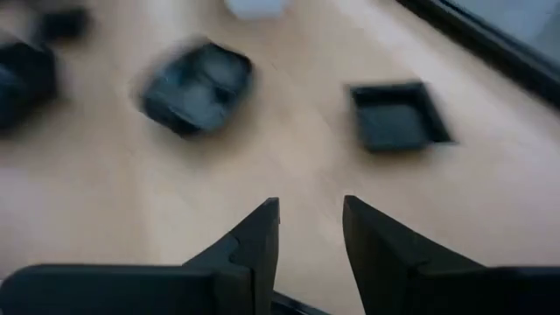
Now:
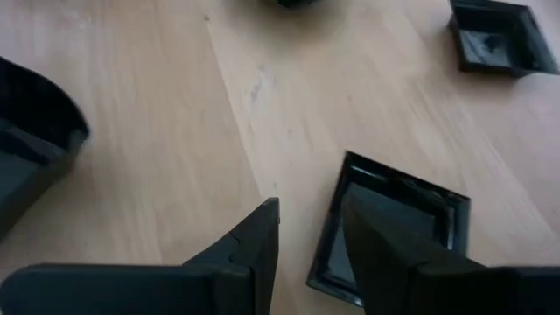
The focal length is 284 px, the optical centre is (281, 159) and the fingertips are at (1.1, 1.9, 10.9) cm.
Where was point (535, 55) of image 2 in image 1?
[438, 127]
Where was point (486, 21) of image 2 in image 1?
[392, 97]
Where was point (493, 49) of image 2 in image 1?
[401, 125]
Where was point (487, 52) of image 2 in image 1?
[394, 129]
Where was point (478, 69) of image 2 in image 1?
[386, 149]
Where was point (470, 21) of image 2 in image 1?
[374, 102]
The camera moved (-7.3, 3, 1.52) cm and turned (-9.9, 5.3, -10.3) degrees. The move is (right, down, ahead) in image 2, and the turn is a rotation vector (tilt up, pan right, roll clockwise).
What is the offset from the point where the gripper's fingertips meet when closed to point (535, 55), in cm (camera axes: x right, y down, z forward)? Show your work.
Same point in image 1: (438, 127)
Lens distortion: small
With the camera's turn undone = (438, 127) rotated by (9.9, -5.3, 10.3) degrees = (416, 105)
Shift in x = 416 − 535 = -119 px
Pixels from centre = 416 − 281 = 135 px
Depth = (focal length × move right − pixels from centre × move ahead) / shift = (284 × (-7.3) − 135 × 1.52) / (-119) = (-2073.2 − 205.2) / (-119) = -2278.4 / (-119) = 19.1 cm
Right of the camera ≈ 17.3 cm
Down from the camera ≈ -7.1 cm
Offset = (right, down, depth) − fingertips = (17.3, -7.1, 19.1) − (1.1, 1.9, 10.9) = (16.2, -9.0, 8.2) cm
Between the fingers? no
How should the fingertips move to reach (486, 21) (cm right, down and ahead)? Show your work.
Same point in image 1: (392, 97)
Lens distortion: small
With the camera's turn undone = (392, 97) rotated by (9.9, -5.3, 10.3) degrees = (381, 66)
Shift in x = 381 − 486 = -105 px
Pixels from centre = 381 − 281 = 100 px
Depth = (focal length × move right − pixels from centre × move ahead) / shift = (284 × (-7.3) − 100 × 1.52) / (-105) = (-2073.2 − 152) / (-105) = -2225.2 / (-105) = 21.2 cm
Right of the camera ≈ 15.6 cm
Down from the camera ≈ -10.4 cm
Offset = (right, down, depth) − fingertips = (15.6, -10.4, 21.2) − (1.1, 1.9, 10.9) = (14.5, -12.3, 10.3) cm
Between the fingers? no
